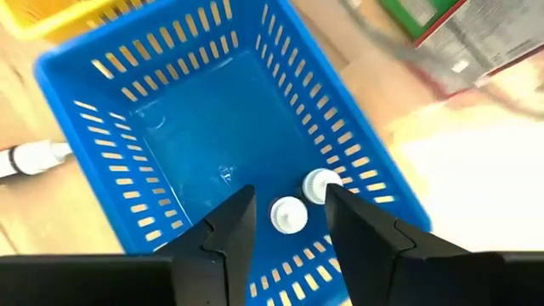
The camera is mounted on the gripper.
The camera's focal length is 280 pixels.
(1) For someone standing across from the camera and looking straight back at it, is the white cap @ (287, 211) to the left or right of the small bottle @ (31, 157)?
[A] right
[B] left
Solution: B
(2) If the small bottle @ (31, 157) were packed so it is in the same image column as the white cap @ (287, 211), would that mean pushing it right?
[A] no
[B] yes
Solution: B
